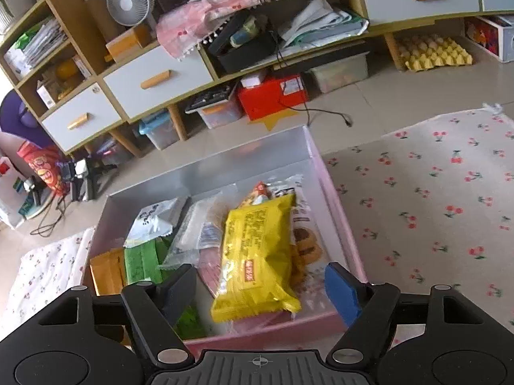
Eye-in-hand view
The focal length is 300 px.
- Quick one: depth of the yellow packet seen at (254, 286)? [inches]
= 7.2
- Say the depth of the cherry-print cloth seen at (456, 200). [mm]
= 224
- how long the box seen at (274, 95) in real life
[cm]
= 22.6
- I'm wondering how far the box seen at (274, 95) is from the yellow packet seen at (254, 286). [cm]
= 90.7
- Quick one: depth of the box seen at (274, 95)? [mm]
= 990
